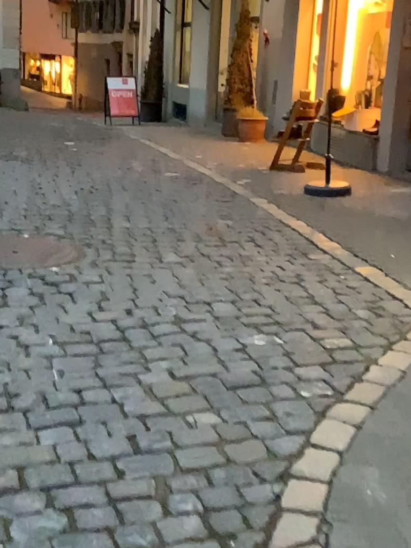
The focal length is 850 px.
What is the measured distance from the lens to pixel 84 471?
2655 mm

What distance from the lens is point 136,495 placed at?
2.54 m

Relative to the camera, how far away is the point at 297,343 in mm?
3827

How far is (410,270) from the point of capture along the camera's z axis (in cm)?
494

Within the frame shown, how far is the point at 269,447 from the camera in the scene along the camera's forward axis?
2878mm

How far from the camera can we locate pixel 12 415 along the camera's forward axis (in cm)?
298

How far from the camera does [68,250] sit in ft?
16.3

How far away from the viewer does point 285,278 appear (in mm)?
4741

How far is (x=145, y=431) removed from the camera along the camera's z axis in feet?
9.67
